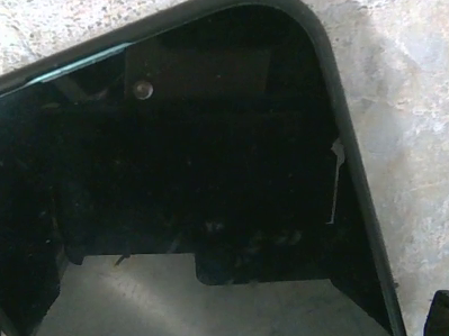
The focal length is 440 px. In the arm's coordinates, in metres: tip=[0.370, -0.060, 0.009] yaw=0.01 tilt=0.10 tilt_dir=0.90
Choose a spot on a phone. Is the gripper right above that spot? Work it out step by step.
Phone: pixel (149, 196)
Spot straight below the gripper: (213, 308)
Offset right in the image ≈ -0.012 m
Offset up in the image ≈ 0.029 m
Image right, in the arm's axes = (cos(yaw), sin(yaw)) = (cos(0.01), sin(0.01)) = (1.000, 0.010)
Image up, in the arm's axes = (-sin(yaw), cos(yaw)) = (-0.010, 1.000)
Move = offset right * image right + offset up * image up = -0.012 * (1.000, 0.010) + 0.029 * (-0.010, 1.000) = (-0.012, 0.029) m
Target = tip + move = (0.370, -0.060) + (-0.012, 0.029) = (0.358, -0.031) m
Distance to move = sqrt((-0.012)^2 + 0.029^2) = 0.031 m
Lined up (within 0.02 m)? 0.031 >= 0.02, so no
